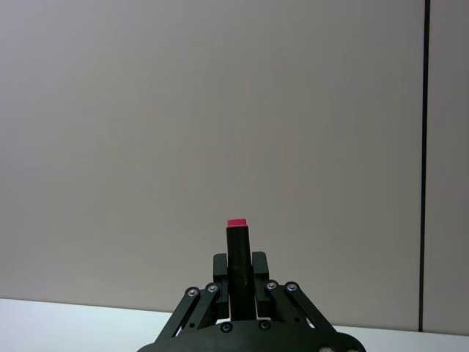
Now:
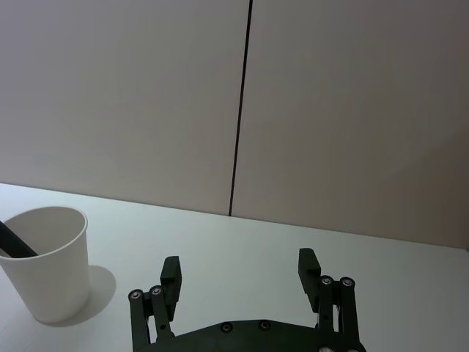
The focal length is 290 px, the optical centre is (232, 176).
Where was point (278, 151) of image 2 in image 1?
out of view
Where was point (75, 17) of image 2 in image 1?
[185, 126]
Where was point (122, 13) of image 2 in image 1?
[238, 108]
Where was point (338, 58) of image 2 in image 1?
out of view
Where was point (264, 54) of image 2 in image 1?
[450, 112]
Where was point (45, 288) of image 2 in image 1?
out of view
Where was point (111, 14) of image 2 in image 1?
[225, 112]
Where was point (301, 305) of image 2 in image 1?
out of view
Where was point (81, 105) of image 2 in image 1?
[199, 218]
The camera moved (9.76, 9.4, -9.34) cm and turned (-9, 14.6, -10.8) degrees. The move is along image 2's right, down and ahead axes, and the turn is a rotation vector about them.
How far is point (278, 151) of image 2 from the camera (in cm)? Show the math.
In image 1: out of view, so can't triangulate
Estimated depth: about 45.9 cm
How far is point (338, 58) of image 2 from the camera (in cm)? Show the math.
In image 1: out of view, so can't triangulate
Estimated depth: about 38.0 cm
